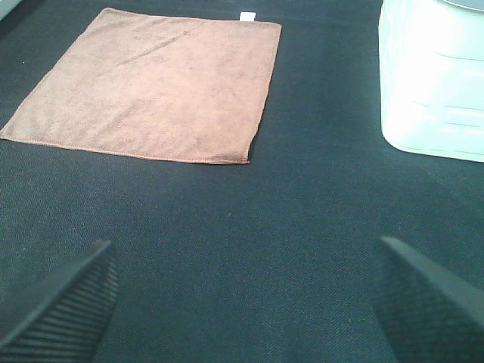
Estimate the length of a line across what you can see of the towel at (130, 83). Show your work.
Real span ≈ 33.3 cm
Opposite edges: (45, 76), (266, 95)
Apparent span = sqrt((266 - 45)^2 + (95 - 76)^2) = 222 px
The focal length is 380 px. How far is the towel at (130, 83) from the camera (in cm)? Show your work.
Depth = focal length * real span / apparent span = 380 * 33.3 / 222 = 57.0 cm
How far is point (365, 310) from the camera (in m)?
0.354
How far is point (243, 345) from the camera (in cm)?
33.5
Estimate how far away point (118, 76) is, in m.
0.570
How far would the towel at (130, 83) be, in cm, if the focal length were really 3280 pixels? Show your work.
Depth = focal length * real span / apparent span = 3280 * 33.3 / 222 = 492.0 cm
